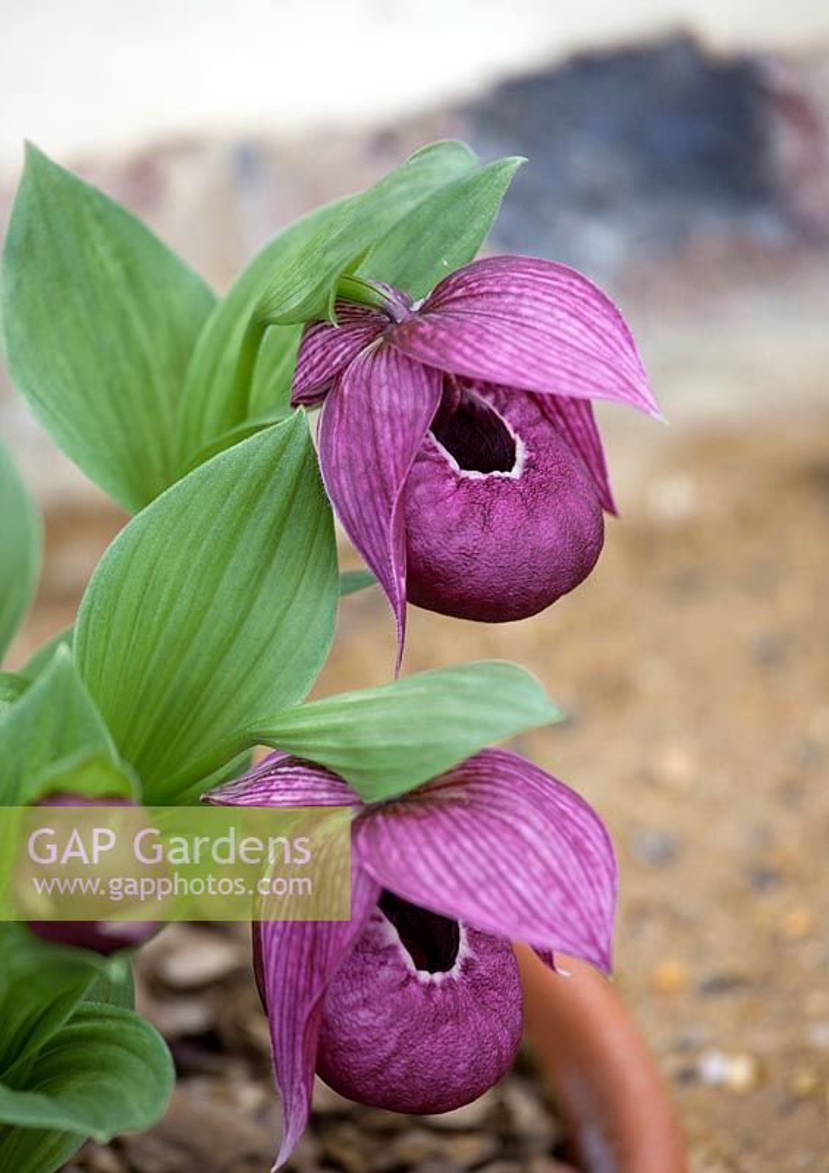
> Need depth of the ribbed green leaf near <213, 609> from the camera.
The camera is 43.0 cm from the ribbed green leaf near <213, 609>.
> So how far away from us is the orchid petal near <377, 456> in this picture?
It's about 40.9 cm away.
> Which is at a greater distance from the camera, the pink orchid flower near <471, 431> or the spot at <96, 754>?
My answer is the pink orchid flower near <471, 431>.
> Estimate how far from the lens the spot at <181, 799> is.
About 44.7 cm from the camera.
> is the camera less than 73 cm away from the spot at <366, 415>
Return a boolean.
True
> Where along the depth axis is the spot at <332, 247>, counting from the camera?
Depth: 41.8 cm.
